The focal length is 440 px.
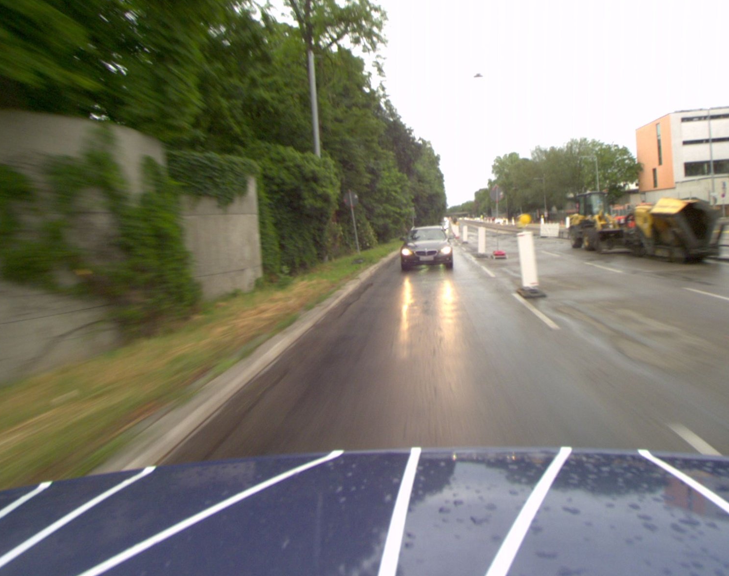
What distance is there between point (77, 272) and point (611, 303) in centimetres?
876

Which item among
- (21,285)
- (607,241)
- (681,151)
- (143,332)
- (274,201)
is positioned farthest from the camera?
(681,151)

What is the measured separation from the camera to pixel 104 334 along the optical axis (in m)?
7.77

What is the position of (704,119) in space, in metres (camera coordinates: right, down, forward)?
(45.05, -22.04, 51.27)

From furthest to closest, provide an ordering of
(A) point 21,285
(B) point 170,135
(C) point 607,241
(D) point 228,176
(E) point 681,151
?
1. (E) point 681,151
2. (C) point 607,241
3. (D) point 228,176
4. (B) point 170,135
5. (A) point 21,285

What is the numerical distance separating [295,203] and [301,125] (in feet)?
27.8

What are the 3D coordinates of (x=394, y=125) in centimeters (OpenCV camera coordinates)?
(304, -1588, 4161)

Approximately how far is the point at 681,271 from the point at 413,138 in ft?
119

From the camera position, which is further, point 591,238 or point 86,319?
point 591,238

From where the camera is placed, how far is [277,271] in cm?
1461

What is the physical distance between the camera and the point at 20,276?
6838 millimetres

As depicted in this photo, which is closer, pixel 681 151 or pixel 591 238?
pixel 591 238

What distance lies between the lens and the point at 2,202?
658 centimetres

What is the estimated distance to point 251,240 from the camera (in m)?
12.8

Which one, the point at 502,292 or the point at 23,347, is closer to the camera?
the point at 23,347

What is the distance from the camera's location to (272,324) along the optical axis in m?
7.74

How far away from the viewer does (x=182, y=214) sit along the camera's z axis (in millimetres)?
9670

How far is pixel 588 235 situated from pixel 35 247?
18774 mm

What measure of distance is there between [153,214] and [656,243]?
14.6m

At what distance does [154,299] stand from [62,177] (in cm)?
242

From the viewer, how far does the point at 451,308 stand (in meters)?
8.31

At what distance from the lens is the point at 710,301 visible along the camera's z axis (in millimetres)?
7264

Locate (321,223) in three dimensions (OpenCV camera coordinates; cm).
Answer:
(-167, -266, 1824)
